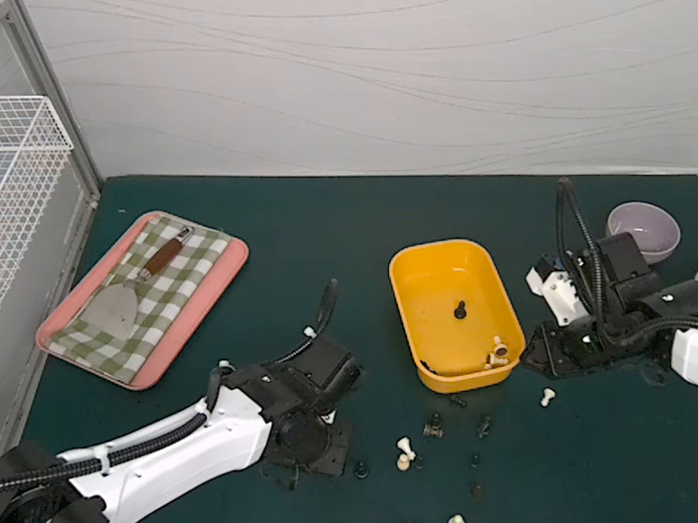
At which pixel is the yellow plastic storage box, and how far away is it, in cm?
(463, 328), 104.2 cm
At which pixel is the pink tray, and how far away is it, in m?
(231, 263), 1.109 m
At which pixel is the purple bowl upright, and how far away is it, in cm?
(654, 233), 112.0 cm
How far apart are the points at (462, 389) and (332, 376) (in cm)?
31.5
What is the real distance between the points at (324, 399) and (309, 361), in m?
0.042
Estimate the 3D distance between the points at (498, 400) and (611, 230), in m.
0.354
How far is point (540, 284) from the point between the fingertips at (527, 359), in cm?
11.1
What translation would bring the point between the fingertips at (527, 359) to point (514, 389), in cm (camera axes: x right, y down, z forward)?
0.3, 6.2, 10.3
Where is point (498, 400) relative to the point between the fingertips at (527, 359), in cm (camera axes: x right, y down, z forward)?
-2.1, 7.6, 9.7
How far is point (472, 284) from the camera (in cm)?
108.6
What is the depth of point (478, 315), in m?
1.046
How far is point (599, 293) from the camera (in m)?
0.680
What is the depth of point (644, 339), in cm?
61.2
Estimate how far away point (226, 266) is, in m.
1.102
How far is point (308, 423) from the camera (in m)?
0.637
